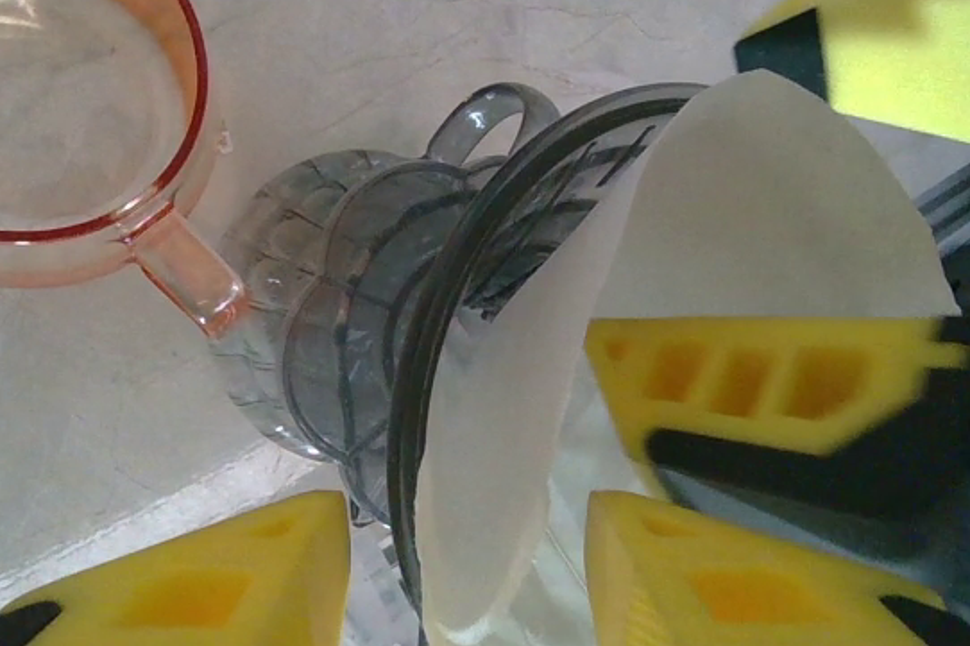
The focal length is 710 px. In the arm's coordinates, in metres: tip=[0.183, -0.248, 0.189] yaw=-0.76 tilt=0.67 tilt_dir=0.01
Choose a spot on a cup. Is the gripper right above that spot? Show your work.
Cup: pixel (61, 138)
Spot straight below the gripper: (468, 527)
Offset right in the picture ≈ -0.047 m
Offset up in the picture ≈ 0.073 m
Picture right, in the arm's axes = (cos(yaw), sin(yaw)) = (cos(-0.76), sin(-0.76)) = (0.725, -0.689)
Picture up, in the arm's axes = (-sin(yaw), cos(yaw)) = (0.689, 0.725)
Move = offset right × picture right + offset up × picture up = -0.047 × (0.725, -0.689) + 0.073 × (0.689, 0.725) = (0.016, 0.085) m
Goal = tip + move = (0.183, -0.248) + (0.016, 0.085) = (0.199, -0.163) m
Length of the move = √(0.016² + 0.085²) = 0.086 m
Lined up (within 0.02 m)? 0.086 ≥ 0.02, so no
